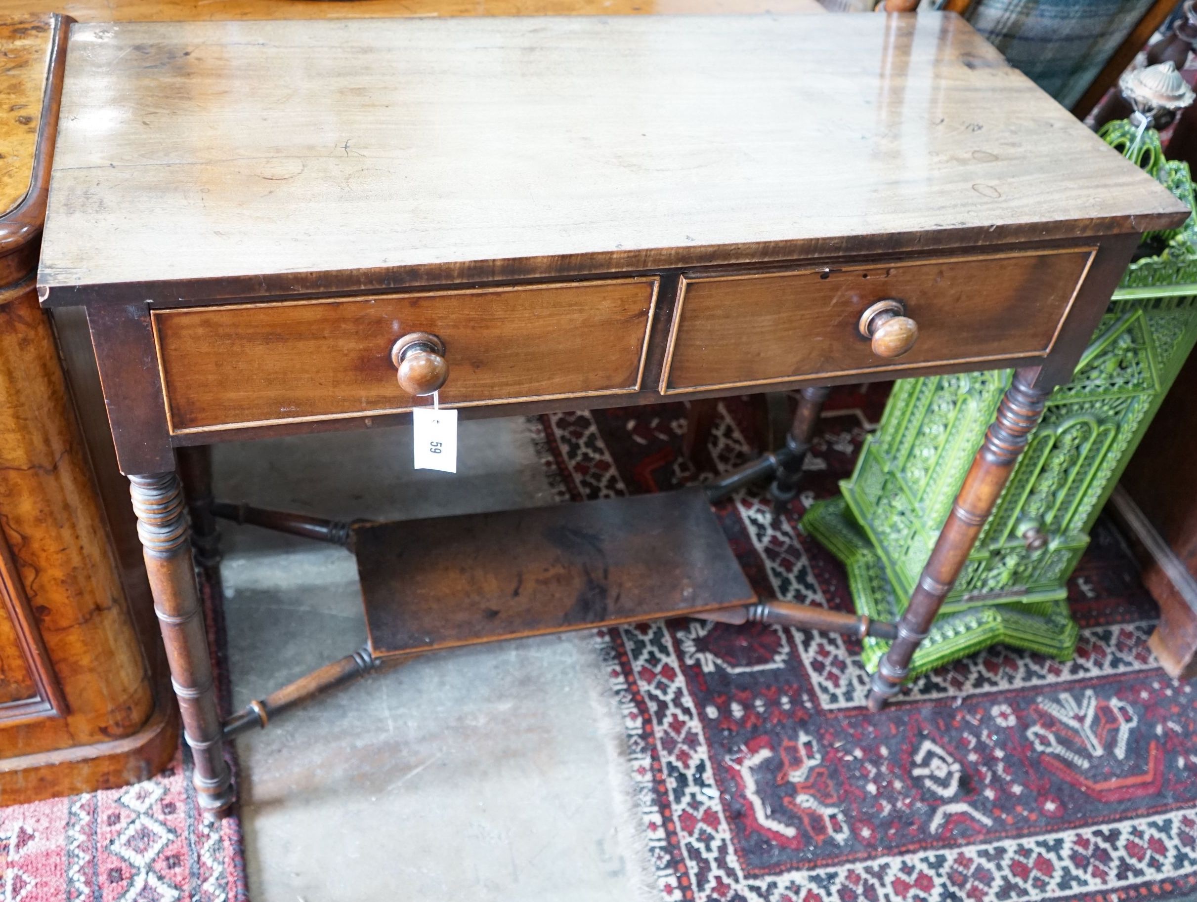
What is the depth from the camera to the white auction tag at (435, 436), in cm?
113.9
